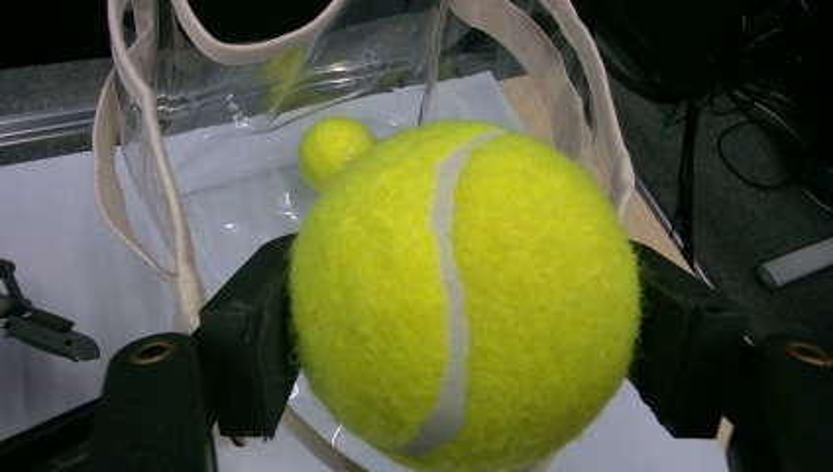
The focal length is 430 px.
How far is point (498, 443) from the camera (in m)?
0.062
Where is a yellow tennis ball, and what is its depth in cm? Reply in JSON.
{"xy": [336, 140], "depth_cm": 33.2}
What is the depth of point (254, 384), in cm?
6.8
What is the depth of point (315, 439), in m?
0.110
